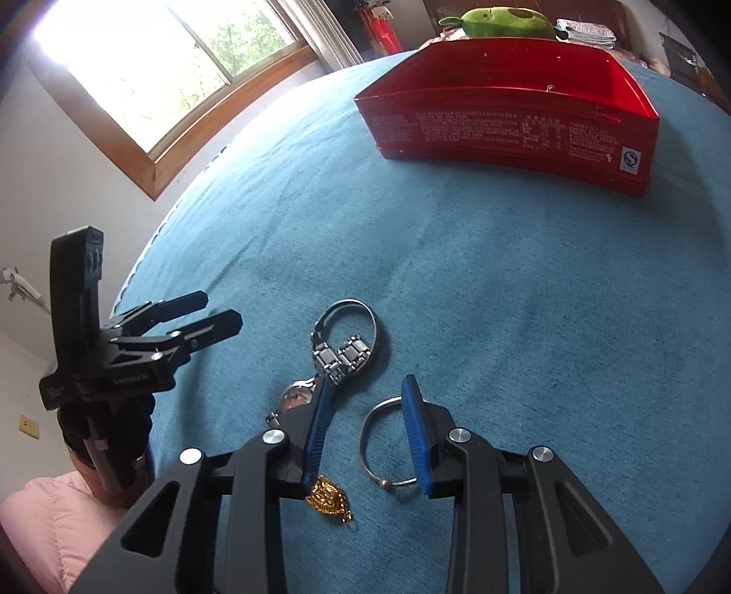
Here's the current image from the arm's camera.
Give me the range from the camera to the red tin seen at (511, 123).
Relative to the camera, the red tin seen at (511, 123) sits at a depth of 14.1 cm.
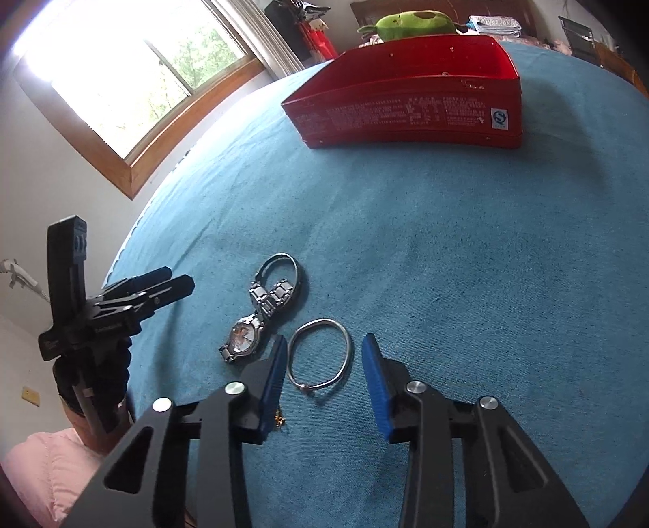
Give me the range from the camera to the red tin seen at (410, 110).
Relative to the camera, the red tin seen at (410, 110) sits at a depth of 17.3 cm.
